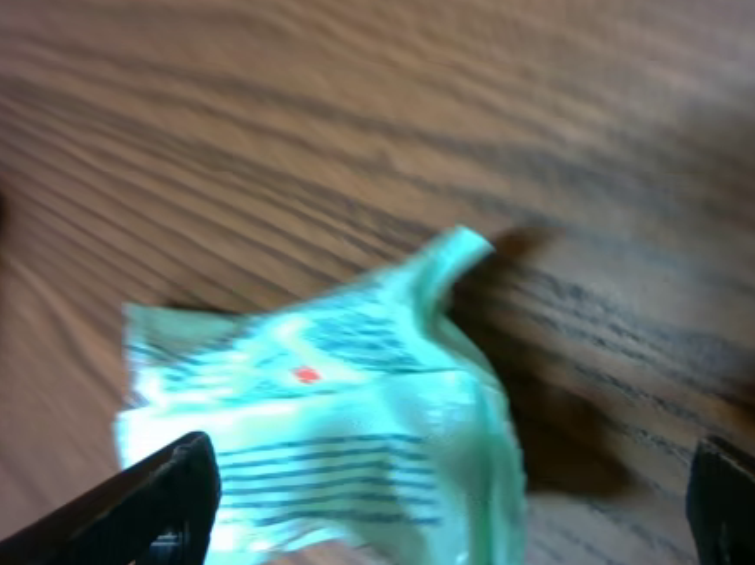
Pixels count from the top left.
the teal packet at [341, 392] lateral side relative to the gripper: Left.
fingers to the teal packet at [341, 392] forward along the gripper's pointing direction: 27mm.
